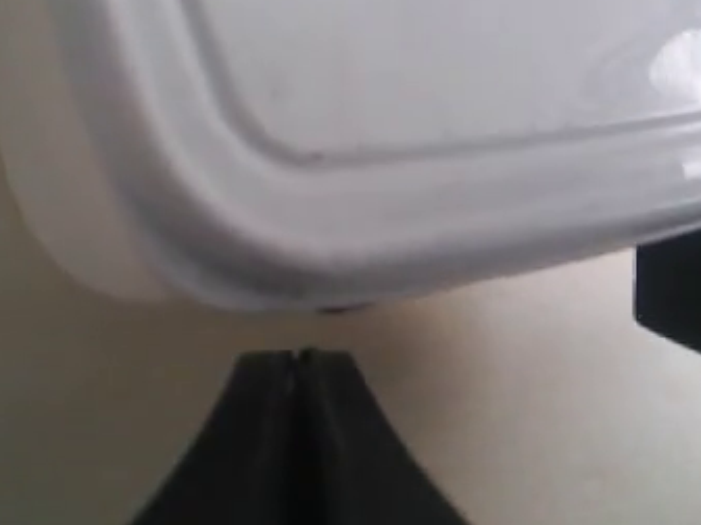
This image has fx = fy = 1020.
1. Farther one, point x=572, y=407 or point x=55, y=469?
point x=572, y=407
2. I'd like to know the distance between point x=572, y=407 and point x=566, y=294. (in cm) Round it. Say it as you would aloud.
two centimetres
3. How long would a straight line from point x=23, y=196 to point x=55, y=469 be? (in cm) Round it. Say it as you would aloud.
four centimetres
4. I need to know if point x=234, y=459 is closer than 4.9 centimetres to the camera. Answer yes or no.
no
